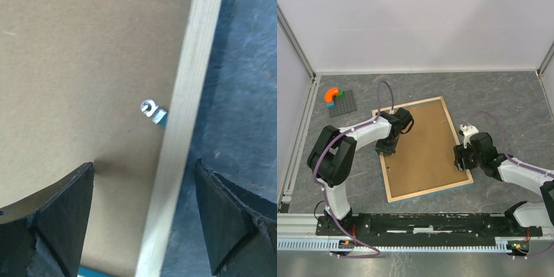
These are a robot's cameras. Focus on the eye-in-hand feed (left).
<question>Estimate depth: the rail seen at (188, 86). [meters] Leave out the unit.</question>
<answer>0.142</answer>
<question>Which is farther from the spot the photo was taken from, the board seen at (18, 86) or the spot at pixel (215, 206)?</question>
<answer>board seen at (18, 86)</answer>
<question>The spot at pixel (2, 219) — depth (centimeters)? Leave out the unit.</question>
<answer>6.7</answer>
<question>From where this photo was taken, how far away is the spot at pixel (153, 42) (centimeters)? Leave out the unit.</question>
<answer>14.5</answer>
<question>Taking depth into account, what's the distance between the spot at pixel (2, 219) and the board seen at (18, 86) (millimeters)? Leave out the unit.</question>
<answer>122</answer>
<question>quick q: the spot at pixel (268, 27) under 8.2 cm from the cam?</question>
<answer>no</answer>
